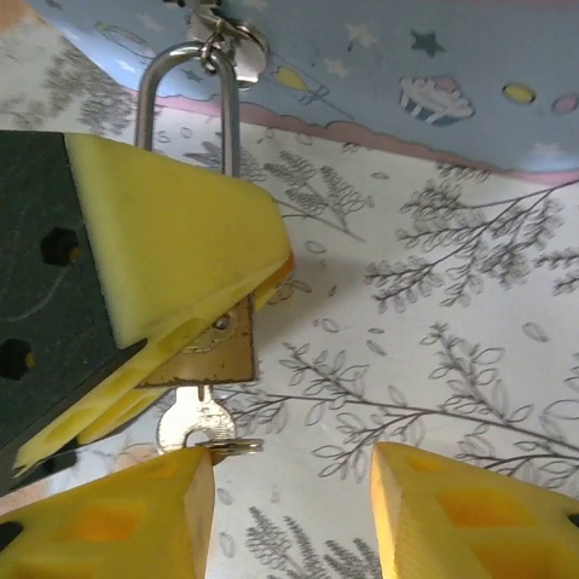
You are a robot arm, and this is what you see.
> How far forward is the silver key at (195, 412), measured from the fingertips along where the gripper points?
About 0.5 inches along the axis.
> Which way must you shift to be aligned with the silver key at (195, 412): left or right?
I'd say left.
